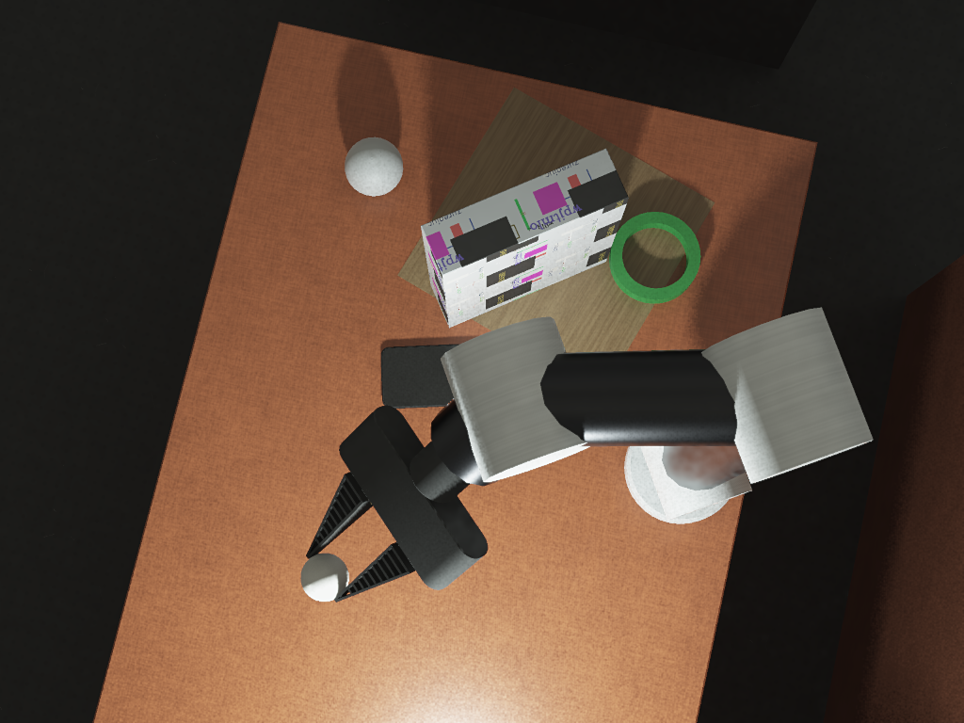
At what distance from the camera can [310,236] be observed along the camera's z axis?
1807 millimetres

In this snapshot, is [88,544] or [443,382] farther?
[88,544]

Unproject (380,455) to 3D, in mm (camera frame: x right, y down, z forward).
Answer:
(-84, 78, 1301)

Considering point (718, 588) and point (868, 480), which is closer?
point (718, 588)

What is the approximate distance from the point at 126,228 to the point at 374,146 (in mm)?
844

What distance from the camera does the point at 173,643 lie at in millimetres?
1737

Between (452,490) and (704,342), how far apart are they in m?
0.600

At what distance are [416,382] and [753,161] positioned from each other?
46.8cm

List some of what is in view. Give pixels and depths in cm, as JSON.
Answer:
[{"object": "ball", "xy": [374, 167], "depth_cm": 175.2}, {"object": "box", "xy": [524, 237], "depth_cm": 150.9}]

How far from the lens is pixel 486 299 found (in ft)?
5.638

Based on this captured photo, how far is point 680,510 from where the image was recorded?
5.289 ft

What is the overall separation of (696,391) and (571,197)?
42.1cm

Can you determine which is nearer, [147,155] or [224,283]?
[224,283]

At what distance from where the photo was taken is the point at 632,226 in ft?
5.851

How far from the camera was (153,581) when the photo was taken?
5.734 feet

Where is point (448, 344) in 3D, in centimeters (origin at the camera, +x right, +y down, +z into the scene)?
(-3.8, -2.0, 178.8)

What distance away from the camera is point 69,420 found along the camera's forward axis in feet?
7.976

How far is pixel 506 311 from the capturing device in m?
1.793
